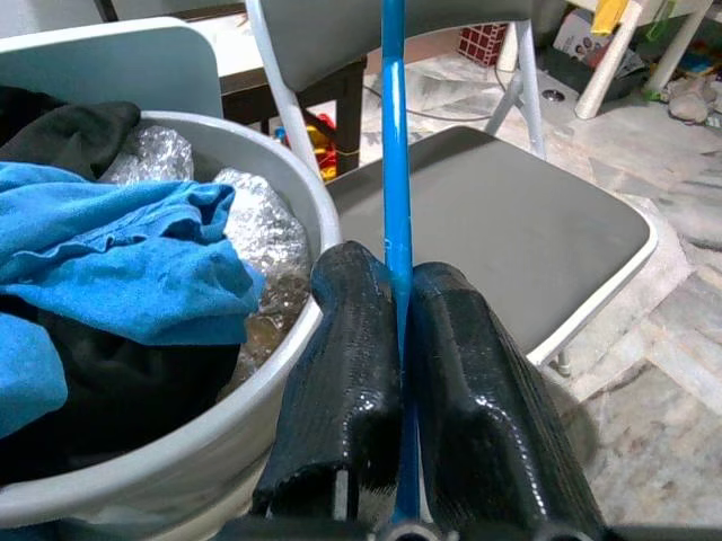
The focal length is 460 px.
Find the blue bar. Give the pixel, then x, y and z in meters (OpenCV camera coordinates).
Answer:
(396, 192), at (0.009, -0.018, 0.107)

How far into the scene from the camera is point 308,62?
484mm

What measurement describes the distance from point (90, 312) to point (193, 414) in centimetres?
8.0

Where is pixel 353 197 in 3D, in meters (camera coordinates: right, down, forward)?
(-0.009, -0.101, 0.655)

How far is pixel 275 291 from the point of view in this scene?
34.3 cm

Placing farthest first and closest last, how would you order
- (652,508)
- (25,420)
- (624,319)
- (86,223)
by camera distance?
1. (624,319)
2. (652,508)
3. (86,223)
4. (25,420)

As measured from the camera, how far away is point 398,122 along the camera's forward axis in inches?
4.58

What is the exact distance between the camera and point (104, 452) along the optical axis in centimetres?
23.5

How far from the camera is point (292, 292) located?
350 mm

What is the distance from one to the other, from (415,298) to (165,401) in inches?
8.30

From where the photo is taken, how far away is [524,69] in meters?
0.734

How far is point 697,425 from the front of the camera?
34.82 inches

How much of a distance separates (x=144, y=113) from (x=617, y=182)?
1.382 meters

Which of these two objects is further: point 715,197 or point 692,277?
point 715,197

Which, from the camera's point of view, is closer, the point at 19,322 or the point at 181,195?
the point at 19,322

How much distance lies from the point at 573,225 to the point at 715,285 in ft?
2.527

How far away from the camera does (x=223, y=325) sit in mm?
245

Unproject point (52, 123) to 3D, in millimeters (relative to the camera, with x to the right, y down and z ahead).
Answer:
(-234, -111, 347)
